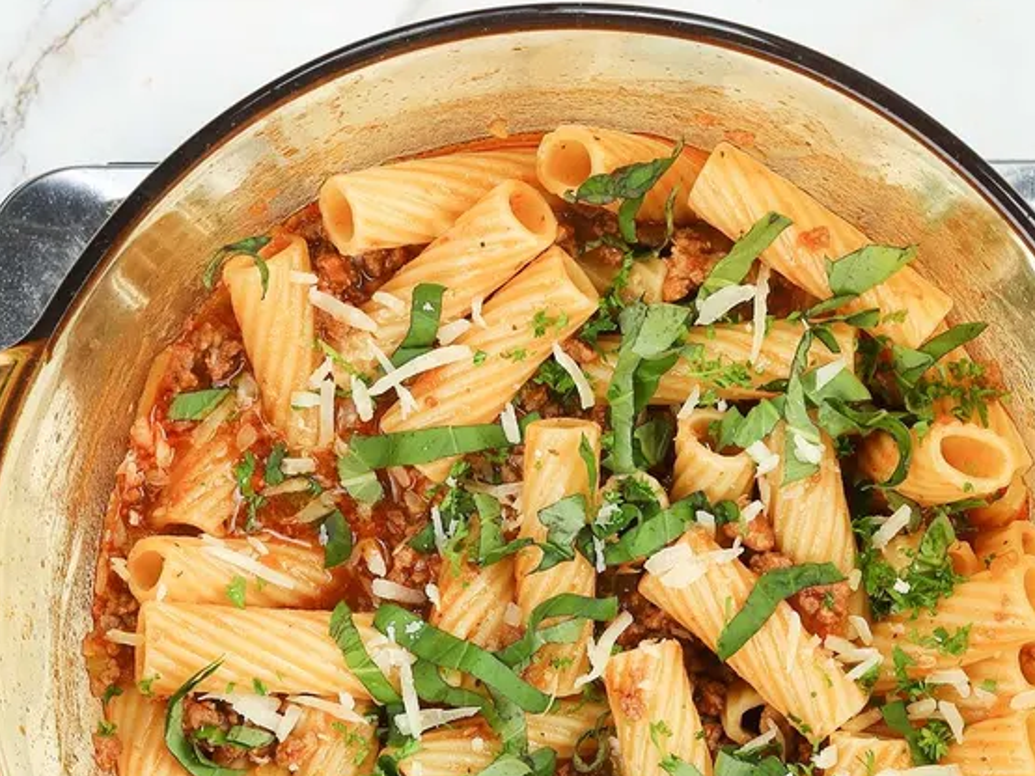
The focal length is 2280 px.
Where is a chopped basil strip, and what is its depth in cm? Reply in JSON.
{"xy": [461, 657], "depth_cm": 45.7}
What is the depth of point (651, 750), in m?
0.46
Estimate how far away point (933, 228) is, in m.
0.48
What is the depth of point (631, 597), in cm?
47.2
